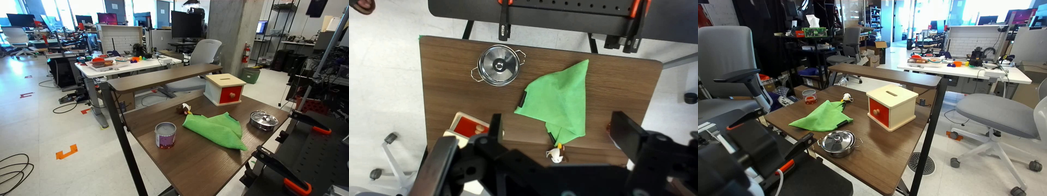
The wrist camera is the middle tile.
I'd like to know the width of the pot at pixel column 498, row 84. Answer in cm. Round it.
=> 9
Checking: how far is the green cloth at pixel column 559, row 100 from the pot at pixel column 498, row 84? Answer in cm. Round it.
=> 16
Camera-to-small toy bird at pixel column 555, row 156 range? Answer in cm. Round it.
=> 58
